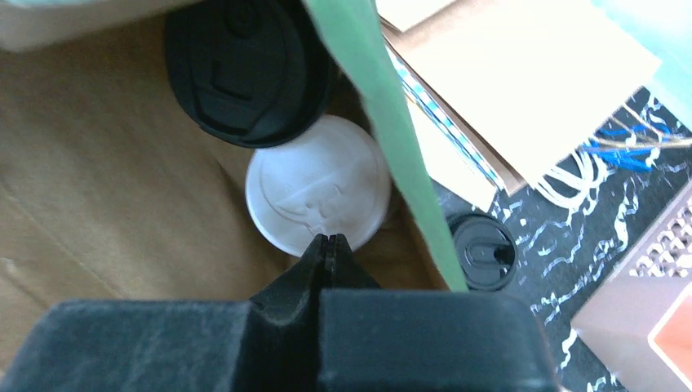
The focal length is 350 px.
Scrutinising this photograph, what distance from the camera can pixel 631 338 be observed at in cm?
30.5

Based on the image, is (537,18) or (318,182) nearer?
(318,182)

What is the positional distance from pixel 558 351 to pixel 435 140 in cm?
25.6

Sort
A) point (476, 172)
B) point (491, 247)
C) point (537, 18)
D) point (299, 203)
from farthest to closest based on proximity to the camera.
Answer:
point (537, 18) → point (476, 172) → point (491, 247) → point (299, 203)

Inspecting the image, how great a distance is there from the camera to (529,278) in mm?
377

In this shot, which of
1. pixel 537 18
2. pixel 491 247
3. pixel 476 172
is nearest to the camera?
pixel 491 247

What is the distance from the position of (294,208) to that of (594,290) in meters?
0.383

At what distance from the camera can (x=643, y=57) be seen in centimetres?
40.4

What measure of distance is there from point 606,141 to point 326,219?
1.363ft

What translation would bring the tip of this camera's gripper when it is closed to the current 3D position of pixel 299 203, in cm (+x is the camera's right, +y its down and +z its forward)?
(-1.4, -1.6, 1.1)

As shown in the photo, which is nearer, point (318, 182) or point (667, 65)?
point (318, 182)

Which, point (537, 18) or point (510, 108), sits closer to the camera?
point (510, 108)

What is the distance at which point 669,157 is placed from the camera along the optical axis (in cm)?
43.0

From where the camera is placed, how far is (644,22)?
416mm

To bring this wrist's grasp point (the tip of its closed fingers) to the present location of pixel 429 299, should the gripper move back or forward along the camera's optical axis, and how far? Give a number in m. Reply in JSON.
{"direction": "back", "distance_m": 0.116}

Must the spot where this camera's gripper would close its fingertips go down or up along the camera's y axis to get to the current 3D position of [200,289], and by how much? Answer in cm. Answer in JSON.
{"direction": "down", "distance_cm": 2.9}

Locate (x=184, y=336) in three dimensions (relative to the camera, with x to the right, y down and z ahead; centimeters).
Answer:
(-1.4, 1.2, 3.1)

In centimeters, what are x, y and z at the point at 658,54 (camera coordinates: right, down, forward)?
(38.0, -17.7, 42.6)

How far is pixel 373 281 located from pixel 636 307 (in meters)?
0.358

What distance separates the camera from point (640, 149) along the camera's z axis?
426mm

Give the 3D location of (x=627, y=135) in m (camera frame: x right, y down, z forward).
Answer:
(0.343, -0.079, 0.426)

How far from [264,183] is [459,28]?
332mm

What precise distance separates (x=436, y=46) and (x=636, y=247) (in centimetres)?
31.6

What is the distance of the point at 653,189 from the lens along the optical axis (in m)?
0.418

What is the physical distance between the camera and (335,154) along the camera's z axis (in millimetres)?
162

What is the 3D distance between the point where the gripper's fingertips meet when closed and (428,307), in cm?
11.8

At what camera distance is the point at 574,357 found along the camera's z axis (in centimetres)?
36.7
